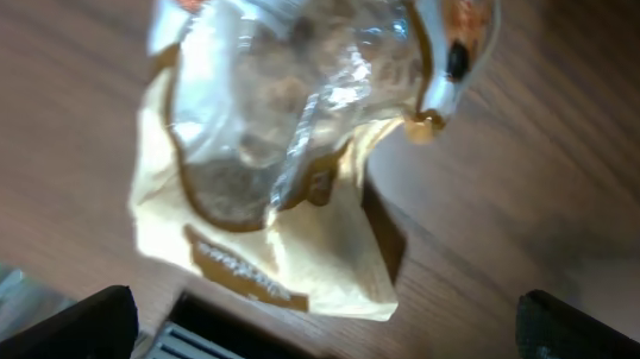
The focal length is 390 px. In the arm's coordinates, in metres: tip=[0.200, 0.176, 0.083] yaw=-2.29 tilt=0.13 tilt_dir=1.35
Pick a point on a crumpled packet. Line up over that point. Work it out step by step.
Crumpled packet: pixel (289, 172)
Spot straight below the gripper: (347, 161)
Error right in the picture ≈ -0.019 m
Error up in the picture ≈ 0.006 m (as if seen from straight overhead; perspective puts the point's pixel below the landing spot)
Picture right, in the arm's axes = (cos(yaw), sin(yaw)) = (cos(-2.29), sin(-2.29)) = (-0.659, -0.752)
Picture up, in the arm's axes = (-sin(yaw), cos(yaw)) = (0.752, -0.659)
Move = error right × picture right + error up × picture up = -0.019 × (-0.659, -0.752) + 0.006 × (0.752, -0.659) = (0.017, 0.010) m
Goal = tip + move = (0.200, 0.176) + (0.017, 0.010) = (0.217, 0.186) m
Length of the move = √(0.017² + 0.010²) = 0.01972 m
Lined up to begin with (within 0.02 m)? 0.01972 < 0.02, so yes
